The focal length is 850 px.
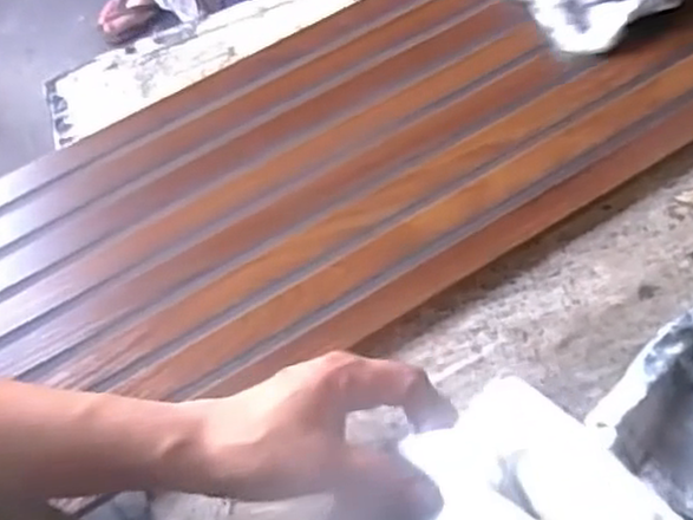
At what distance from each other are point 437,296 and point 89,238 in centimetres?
24.4

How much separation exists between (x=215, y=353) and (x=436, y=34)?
0.955 ft

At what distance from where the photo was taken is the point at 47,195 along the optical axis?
2.021ft

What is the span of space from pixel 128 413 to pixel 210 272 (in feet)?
0.628

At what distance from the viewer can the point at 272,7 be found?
2.260 feet

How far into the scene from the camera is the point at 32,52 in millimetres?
1798

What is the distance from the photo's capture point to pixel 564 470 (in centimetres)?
39.8

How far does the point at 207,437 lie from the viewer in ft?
1.273

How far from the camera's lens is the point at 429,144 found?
597 mm

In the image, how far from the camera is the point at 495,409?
42.1 cm

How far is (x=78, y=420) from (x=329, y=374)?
113 mm

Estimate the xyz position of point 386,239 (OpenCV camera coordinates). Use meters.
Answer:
(0.028, -0.016, 0.571)

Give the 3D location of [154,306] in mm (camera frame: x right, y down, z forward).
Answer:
(-126, 29, 572)

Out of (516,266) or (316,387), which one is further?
(516,266)

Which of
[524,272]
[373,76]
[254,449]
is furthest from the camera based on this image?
[373,76]

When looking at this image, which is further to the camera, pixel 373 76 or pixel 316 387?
pixel 373 76

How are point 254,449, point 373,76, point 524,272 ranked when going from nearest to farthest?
point 254,449 < point 524,272 < point 373,76

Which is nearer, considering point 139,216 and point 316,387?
point 316,387

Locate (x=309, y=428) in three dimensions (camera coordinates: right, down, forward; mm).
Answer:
(-15, 74, 390)

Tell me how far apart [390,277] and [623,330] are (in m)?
0.154

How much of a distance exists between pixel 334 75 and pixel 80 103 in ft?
0.670

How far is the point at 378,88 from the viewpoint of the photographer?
62.5 centimetres

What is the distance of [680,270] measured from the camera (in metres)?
0.554
